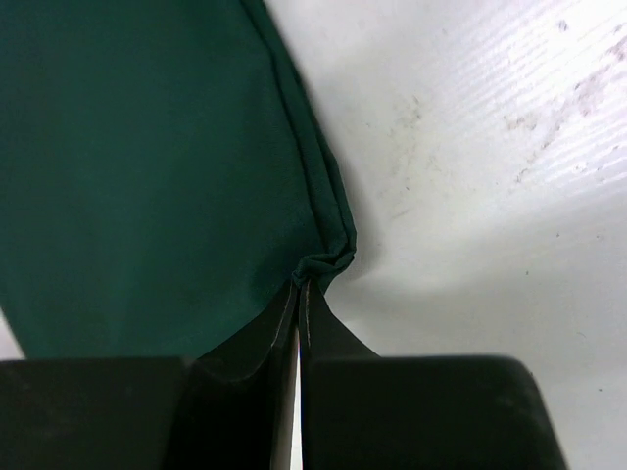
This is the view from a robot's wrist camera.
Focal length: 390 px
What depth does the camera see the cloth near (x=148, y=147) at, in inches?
8.5 in
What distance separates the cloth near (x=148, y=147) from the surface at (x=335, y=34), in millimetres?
120 mm
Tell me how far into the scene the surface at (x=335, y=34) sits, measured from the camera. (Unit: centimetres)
16.1 cm
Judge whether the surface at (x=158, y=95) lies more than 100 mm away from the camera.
Yes
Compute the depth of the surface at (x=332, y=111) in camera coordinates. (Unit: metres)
0.168 m
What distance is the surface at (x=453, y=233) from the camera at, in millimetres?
151 mm
